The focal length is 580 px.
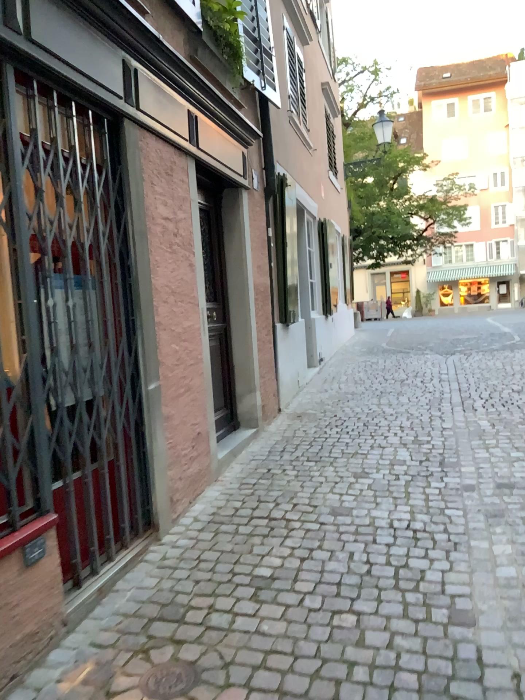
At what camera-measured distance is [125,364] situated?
115 inches

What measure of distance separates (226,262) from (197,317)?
1.16m

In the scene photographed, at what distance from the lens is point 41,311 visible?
90.4 inches

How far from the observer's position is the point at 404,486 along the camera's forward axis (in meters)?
3.49

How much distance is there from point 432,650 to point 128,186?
8.01ft

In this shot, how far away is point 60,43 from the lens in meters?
2.38

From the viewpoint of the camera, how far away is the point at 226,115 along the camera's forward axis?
4.44 metres

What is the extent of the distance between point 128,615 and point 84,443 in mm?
715

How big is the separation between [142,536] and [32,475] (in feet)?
2.96

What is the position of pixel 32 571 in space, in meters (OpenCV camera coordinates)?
(-0.80, 0.80, 2.05)

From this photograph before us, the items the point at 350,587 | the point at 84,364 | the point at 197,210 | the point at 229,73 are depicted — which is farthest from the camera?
the point at 229,73

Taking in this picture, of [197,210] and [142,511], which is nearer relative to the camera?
[142,511]

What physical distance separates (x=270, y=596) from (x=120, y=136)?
7.46 feet

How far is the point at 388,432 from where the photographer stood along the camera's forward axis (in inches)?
185

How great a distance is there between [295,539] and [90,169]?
203cm

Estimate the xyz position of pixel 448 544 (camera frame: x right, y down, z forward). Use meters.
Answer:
(0.88, 0.95, 2.74)

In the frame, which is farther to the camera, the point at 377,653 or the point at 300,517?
the point at 300,517

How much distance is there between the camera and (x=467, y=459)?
12.7 ft

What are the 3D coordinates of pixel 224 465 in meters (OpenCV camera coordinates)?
(-0.26, 0.86, 4.09)

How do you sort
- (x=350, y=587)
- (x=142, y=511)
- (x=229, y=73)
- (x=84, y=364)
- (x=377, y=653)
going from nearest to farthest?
(x=377, y=653) → (x=350, y=587) → (x=84, y=364) → (x=142, y=511) → (x=229, y=73)

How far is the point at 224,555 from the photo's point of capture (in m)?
2.78

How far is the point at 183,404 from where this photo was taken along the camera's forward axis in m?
3.44

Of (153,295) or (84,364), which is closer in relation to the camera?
(84,364)
